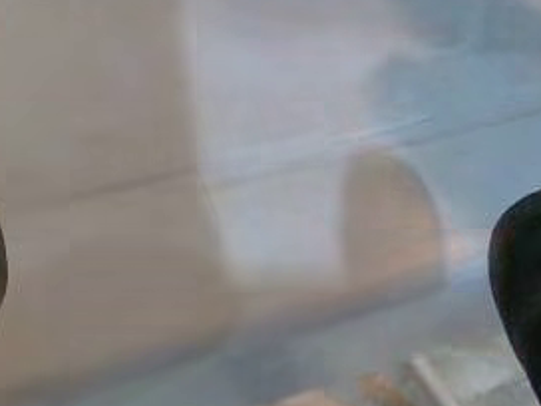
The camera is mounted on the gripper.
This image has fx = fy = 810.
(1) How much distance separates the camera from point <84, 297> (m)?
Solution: Approximately 0.141 metres.
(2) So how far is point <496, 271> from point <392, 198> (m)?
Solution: Around 0.061 metres.
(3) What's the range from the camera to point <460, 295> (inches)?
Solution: Roughly 6.1 inches from the viewpoint.
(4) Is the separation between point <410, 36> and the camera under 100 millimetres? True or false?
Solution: False.
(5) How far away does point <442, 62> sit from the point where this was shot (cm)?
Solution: Depth: 19.4 centimetres.
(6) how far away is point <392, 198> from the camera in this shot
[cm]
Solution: The depth is 16.6 centimetres.
